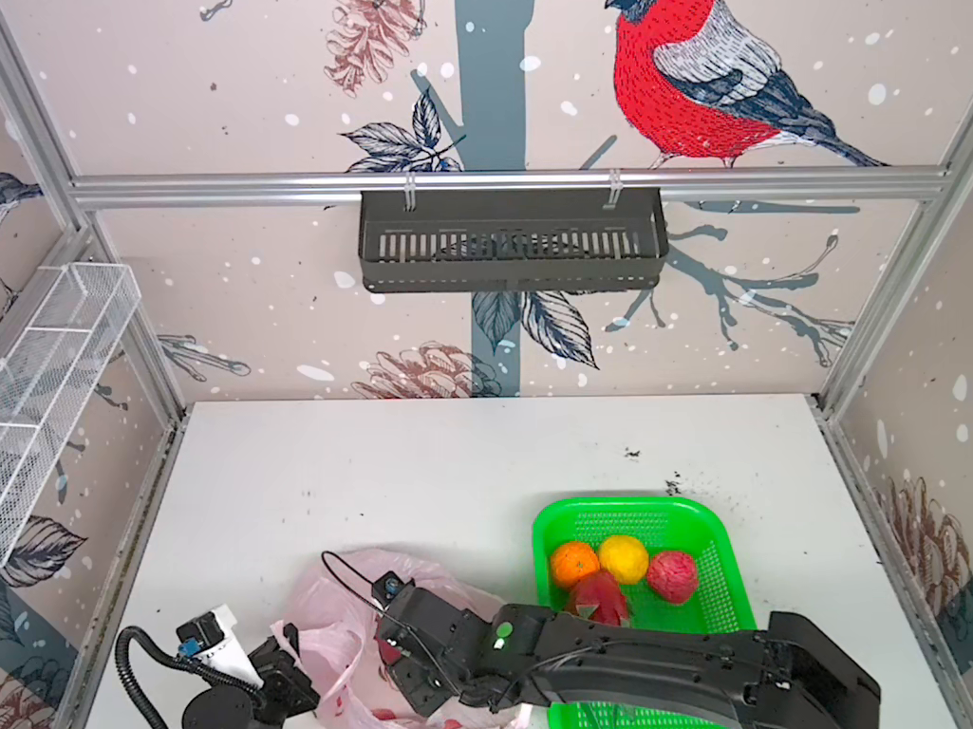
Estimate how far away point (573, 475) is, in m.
1.156
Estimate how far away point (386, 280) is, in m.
0.944
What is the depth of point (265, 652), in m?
0.710
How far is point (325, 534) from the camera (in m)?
1.051
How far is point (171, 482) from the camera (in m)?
1.148
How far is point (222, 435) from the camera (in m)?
1.250
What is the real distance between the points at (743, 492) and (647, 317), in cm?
33.3
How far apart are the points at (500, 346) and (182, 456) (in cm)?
58.4
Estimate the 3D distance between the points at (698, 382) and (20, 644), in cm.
113.5
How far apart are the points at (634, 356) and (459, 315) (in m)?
0.324
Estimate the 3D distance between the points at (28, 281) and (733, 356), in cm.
109.9
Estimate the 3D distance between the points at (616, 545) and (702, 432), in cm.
38.3
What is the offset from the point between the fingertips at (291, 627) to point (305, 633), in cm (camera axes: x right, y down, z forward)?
1.4, 0.8, 0.5
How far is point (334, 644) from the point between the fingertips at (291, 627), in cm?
5.2
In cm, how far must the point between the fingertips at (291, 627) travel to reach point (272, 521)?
34.3
